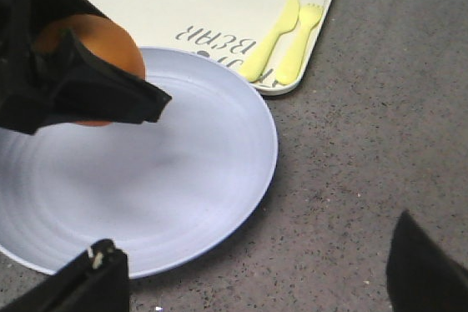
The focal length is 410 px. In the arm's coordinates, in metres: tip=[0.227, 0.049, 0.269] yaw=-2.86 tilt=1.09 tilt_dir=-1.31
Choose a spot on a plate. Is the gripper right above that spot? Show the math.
Plate: at (164, 188)
Spot straight below the gripper: below the picture
Error right in the picture ≈ -0.064 m
Error up in the picture ≈ 0.139 m
Picture right, in the arm's axes = (cos(yaw), sin(yaw)) = (cos(-2.86), sin(-2.86)) = (-0.961, -0.278)
Picture up, in the arm's axes = (-sin(yaw), cos(yaw)) = (0.278, -0.961)
Move = error right * picture right + error up * picture up = -0.064 * (-0.961, -0.278) + 0.139 * (0.278, -0.961) = (0.100, -0.116) m
Target = tip + move = (0.227, 0.049) + (0.100, -0.116) = (0.327, -0.067) m
Length of the move = sqrt(0.100^2 + (-0.116)^2) = 0.153 m
Lined up (within 0.02 m)? 0.153 >= 0.02, so no
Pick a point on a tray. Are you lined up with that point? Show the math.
Tray: at (211, 10)
Spot straight below the gripper: below the picture
Error right in the picture ≈ -0.040 m
Error up in the picture ≈ 0.391 m
Picture right, in the arm's axes = (cos(yaw), sin(yaw)) = (cos(-2.86), sin(-2.86)) = (-0.961, -0.278)
Picture up, in the arm's axes = (-sin(yaw), cos(yaw)) = (0.278, -0.961)
Move = error right * picture right + error up * picture up = -0.040 * (-0.961, -0.278) + 0.391 * (0.278, -0.961) = (0.147, -0.365) m
Target = tip + move = (0.227, 0.049) + (0.147, -0.365) = (0.374, -0.316) m
Length of the move = sqrt(0.147^2 + (-0.365)^2) = 0.393 m
Lined up (within 0.02 m)? 0.393 >= 0.02, so no
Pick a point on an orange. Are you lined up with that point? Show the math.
Orange: at (102, 35)
Spot straight below the gripper: below the picture
Error right in the picture ≈ -0.090 m
Error up in the picture ≈ 0.168 m
Picture right, in the arm's axes = (cos(yaw), sin(yaw)) = (cos(-2.86), sin(-2.86)) = (-0.961, -0.278)
Picture up, in the arm's axes = (-sin(yaw), cos(yaw)) = (0.278, -0.961)
Move = error right * picture right + error up * picture up = -0.090 * (-0.961, -0.278) + 0.168 * (0.278, -0.961) = (0.133, -0.136) m
Target = tip + move = (0.227, 0.049) + (0.133, -0.136) = (0.360, -0.087) m
Length of the move = sqrt(0.133^2 + (-0.136)^2) = 0.190 m
Lined up (within 0.02 m)? 0.190 >= 0.02, so no
